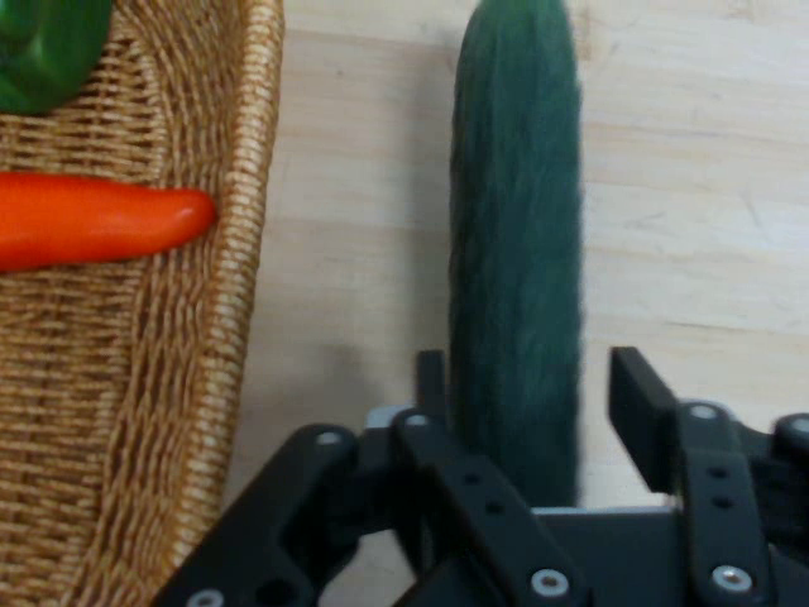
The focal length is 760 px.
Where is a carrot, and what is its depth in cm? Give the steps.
Pixel: (57, 218)
Edges: (108, 181), (108, 261)
Size in the image = 261 - 181 = 80 px
True size ≈ 2.4 cm
Distance from the camera = focal length * true size / size in the image = 760 * 2.4 / 80 = 22.8 cm
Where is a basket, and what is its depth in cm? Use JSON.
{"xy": [121, 354], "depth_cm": 23.8}
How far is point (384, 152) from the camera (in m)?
0.272
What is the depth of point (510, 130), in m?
0.190
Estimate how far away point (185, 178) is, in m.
0.253
